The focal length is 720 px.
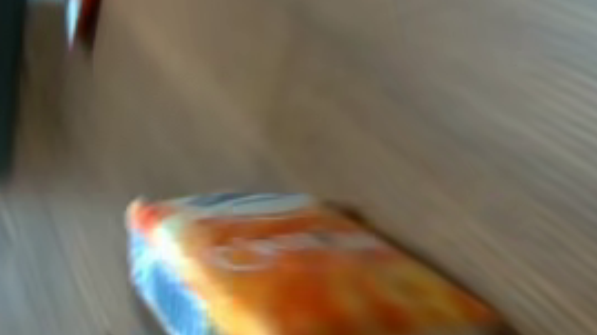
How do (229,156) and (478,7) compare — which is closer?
(478,7)

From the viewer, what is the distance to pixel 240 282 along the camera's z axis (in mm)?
134

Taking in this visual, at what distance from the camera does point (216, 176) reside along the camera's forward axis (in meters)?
0.250

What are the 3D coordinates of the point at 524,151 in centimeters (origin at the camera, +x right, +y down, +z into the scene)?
(4.3, -0.3, 13.4)

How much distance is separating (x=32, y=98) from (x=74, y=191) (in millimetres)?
110

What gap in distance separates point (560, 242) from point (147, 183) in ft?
0.691

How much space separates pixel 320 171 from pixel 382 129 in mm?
29

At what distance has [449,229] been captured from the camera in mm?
152

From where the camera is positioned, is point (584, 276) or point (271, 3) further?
point (271, 3)

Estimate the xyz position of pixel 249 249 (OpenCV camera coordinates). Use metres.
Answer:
(-0.009, 0.017, 0.148)

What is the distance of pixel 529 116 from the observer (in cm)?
13.3

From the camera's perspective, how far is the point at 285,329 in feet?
0.396

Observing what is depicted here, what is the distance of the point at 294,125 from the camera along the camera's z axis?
8.10 inches

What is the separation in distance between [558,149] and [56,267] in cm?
37.1

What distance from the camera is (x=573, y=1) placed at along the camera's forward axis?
0.406 ft

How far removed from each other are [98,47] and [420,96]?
0.241m

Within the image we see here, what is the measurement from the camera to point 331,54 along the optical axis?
0.189 m

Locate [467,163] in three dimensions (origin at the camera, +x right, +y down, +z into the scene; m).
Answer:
(0.035, -0.001, 0.147)

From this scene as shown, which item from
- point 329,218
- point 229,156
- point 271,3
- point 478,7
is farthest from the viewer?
point 229,156

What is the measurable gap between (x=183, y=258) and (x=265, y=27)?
95 millimetres

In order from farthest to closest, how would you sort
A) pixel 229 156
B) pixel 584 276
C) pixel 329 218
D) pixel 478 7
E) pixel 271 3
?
1. pixel 229 156
2. pixel 271 3
3. pixel 329 218
4. pixel 478 7
5. pixel 584 276

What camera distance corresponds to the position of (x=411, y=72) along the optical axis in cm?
16.2
